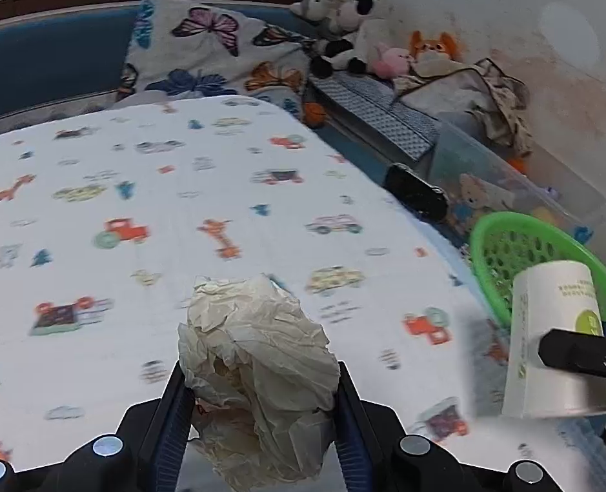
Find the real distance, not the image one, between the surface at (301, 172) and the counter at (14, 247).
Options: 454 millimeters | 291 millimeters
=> 291 millimeters
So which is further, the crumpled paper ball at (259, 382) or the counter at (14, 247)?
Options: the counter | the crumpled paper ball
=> the counter
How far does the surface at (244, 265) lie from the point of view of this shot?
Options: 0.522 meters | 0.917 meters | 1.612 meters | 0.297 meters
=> 0.297 meters
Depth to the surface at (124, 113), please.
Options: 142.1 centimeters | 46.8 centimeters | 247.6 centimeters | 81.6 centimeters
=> 46.8 centimeters
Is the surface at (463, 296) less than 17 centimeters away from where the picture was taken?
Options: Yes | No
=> No
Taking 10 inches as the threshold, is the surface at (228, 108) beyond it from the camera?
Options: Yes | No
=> Yes
